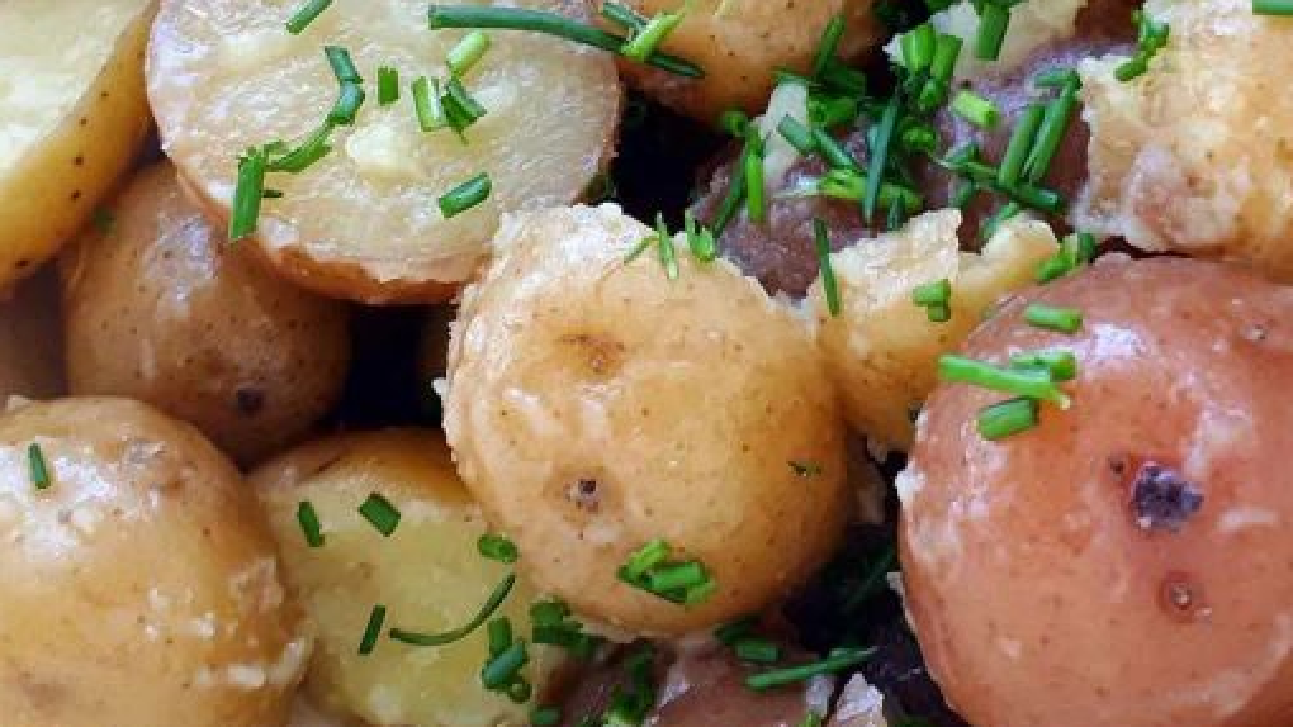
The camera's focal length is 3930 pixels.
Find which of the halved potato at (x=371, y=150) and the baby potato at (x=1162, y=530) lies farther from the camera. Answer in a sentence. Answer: Of the halved potato at (x=371, y=150) and the baby potato at (x=1162, y=530), the more distant from the viewpoint is the halved potato.
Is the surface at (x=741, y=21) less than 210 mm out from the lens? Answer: No.
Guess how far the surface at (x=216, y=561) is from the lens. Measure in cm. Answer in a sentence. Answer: From the lens, the surface at (x=216, y=561) is about 33.1 cm away.
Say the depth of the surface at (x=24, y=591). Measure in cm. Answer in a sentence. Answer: From the lens, the surface at (x=24, y=591) is about 32.4 cm away.
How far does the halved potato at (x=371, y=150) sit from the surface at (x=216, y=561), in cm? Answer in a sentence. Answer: Measured in 3D, the distance from the surface at (x=216, y=561) to the halved potato at (x=371, y=150) is 3.7 cm.
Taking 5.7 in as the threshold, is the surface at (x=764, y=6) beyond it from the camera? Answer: Yes.
